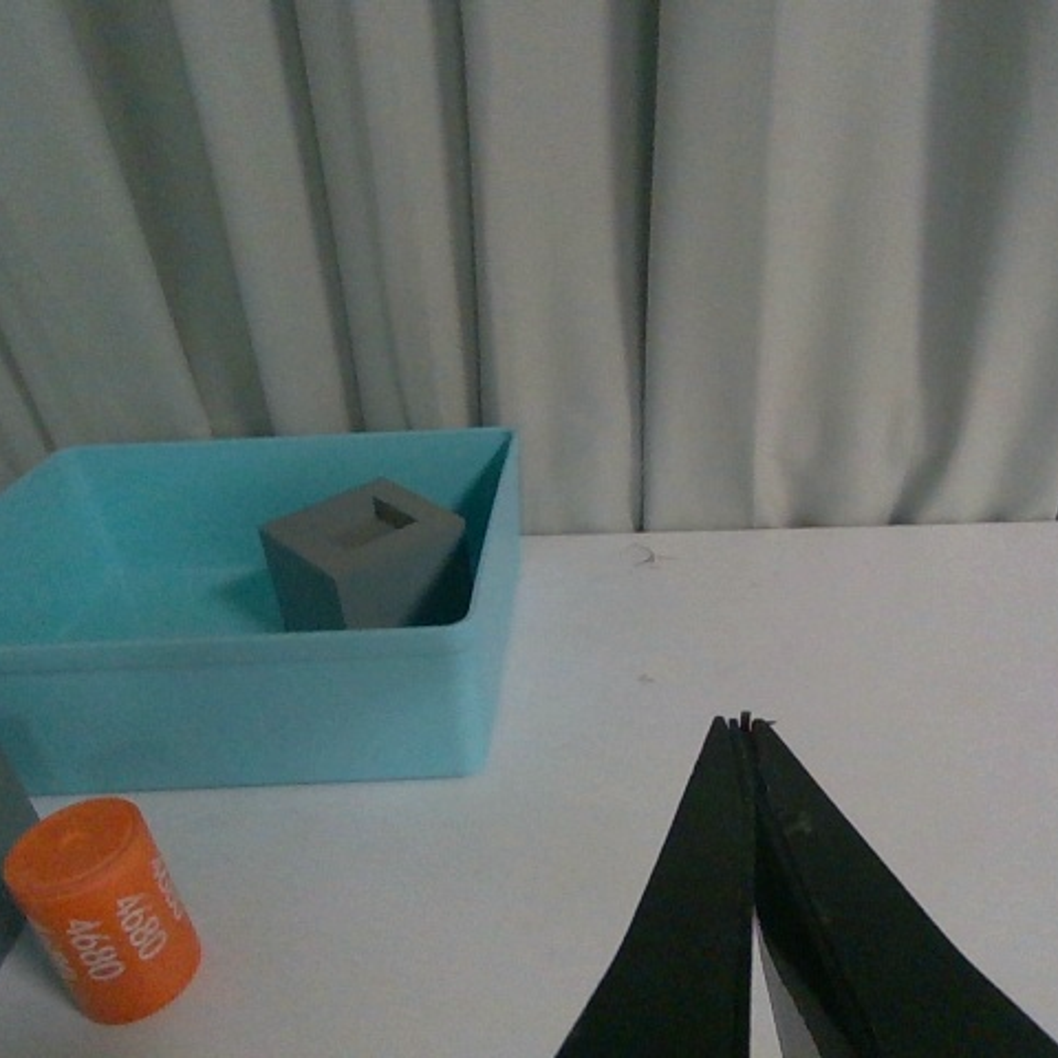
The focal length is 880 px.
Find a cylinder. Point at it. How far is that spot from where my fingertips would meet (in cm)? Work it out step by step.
Where the fingertips would meet: at (702, 737), depth ≈ 10.0 cm
Cylinder: at (106, 909), depth ≈ 32.3 cm
Ahead = object depth - fingertip depth = 32.3 - 10.0 = 22.3 cm
Right of the fingertips ≈ -20.4 cm
Down from the fingertips ≈ 11.5 cm
Straight-line distance = sqrt(ahead^2 + right^2 + down^2) = sqrt(22.3^2 + (-20.4)^2 + 11.5^2) = 32.3 cm
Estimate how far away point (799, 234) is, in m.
0.552
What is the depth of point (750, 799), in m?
0.083
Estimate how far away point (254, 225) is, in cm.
54.0
